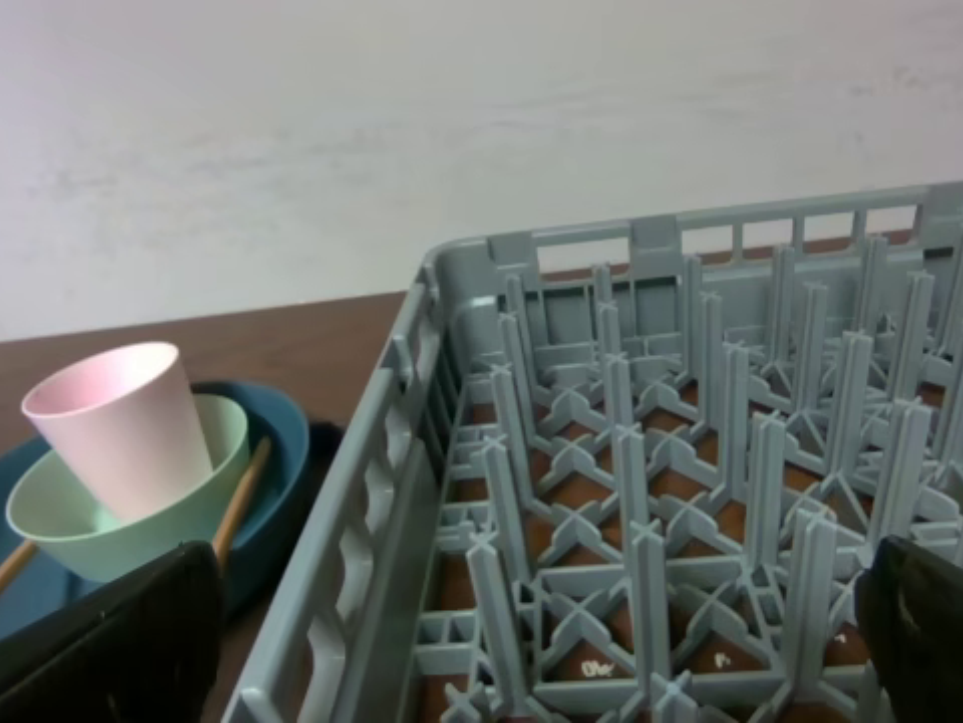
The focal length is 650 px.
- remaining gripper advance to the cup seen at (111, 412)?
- 7.9 in
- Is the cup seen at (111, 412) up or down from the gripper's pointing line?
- down
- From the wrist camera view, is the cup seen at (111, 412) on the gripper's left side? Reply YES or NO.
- YES
